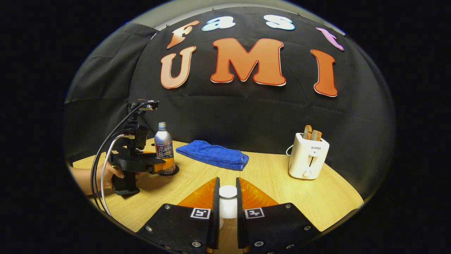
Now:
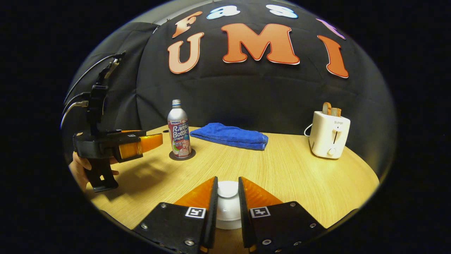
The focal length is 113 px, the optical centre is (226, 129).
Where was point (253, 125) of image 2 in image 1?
[237, 143]
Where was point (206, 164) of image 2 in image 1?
[187, 181]
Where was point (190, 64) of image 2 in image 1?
[180, 80]
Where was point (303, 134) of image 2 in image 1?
[284, 153]
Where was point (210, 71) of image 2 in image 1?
[198, 89]
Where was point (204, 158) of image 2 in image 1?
[186, 175]
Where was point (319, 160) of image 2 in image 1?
[294, 180]
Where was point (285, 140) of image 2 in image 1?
[265, 160]
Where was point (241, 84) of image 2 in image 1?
[226, 104]
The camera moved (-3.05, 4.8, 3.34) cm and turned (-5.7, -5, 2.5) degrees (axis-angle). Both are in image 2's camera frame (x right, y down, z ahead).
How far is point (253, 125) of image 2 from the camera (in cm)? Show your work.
Same point in image 1: (237, 143)
Lens distortion: small
With the camera's turn undone = (237, 143) rotated by (5.7, 5, -2.5) degrees = (247, 131)
Disparity in x = 247 - 253 = -6 px, too small to triangulate
Depth by eye: about 54.8 cm
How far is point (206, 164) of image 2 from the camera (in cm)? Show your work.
Same point in image 1: (187, 181)
Lens distortion: too large to triangulate
Depth by eye: about 30.4 cm
